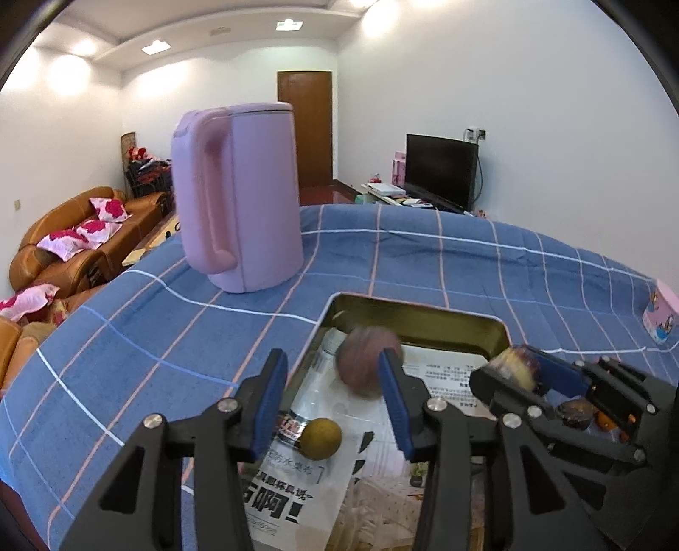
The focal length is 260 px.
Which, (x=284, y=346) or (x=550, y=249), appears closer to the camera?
(x=284, y=346)

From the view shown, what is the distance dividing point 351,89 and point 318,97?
2.401ft

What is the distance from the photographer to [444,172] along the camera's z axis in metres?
1.515

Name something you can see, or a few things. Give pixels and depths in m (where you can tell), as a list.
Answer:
- small yellow-green fruit (321, 438): 0.134 m
- round purple fruit (364, 366): 0.167 m
- pink kettle (236, 198): 0.239 m
- metal tin (418, 321): 0.210 m
- pink cup (660, 313)

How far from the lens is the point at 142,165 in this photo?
261.1 cm

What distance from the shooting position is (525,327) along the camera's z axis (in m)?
0.235

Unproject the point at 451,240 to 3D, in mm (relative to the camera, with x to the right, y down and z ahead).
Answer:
(168, -69, 332)

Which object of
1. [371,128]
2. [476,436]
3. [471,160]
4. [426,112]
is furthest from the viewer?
[371,128]

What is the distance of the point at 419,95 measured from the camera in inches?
65.95

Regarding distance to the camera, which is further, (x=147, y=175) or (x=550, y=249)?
(x=147, y=175)

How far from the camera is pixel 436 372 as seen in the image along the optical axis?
0.197m

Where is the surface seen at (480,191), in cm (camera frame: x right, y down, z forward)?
(96.8, -63.9, 140.5)

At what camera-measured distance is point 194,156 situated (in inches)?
6.54

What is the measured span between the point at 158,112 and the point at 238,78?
53.28 inches

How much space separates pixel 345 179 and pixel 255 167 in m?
3.891

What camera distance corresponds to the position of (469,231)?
333 mm

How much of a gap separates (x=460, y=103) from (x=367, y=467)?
202.4 centimetres

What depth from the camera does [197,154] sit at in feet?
0.551
